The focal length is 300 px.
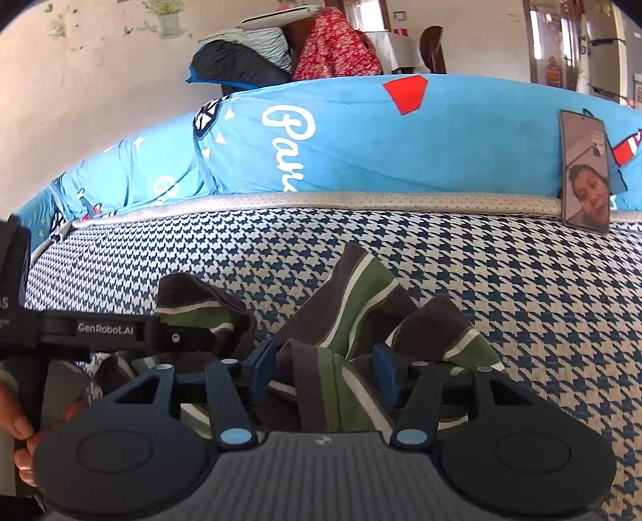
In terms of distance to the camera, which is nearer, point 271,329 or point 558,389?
point 558,389

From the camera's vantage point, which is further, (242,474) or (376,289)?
(376,289)

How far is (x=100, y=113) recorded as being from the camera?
0.990 meters

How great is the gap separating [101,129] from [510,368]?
169.1 centimetres

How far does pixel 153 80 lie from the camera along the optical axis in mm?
1167

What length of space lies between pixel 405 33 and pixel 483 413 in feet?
7.729

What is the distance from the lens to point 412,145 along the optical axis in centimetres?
35.5

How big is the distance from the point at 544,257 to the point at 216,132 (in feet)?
1.648

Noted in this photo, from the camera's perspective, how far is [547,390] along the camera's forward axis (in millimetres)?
158

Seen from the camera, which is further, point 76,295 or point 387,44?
point 387,44

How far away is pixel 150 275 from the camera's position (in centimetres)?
37.3

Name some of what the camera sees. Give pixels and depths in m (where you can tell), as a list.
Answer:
- bright blue printed cushion (361, 140): 0.374 m
- phone (585, 170)
- crumpled striped garment (353, 321): 0.213 m

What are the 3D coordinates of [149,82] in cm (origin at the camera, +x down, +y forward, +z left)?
(-105.6, 115.0, 93.8)

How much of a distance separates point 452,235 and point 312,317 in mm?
188

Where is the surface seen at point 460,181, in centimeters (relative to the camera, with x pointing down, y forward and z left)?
(-12.8, 35.1, -18.2)

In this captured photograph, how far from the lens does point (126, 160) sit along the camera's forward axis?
0.530 metres

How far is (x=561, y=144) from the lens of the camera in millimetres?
270

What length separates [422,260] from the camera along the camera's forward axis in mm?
286
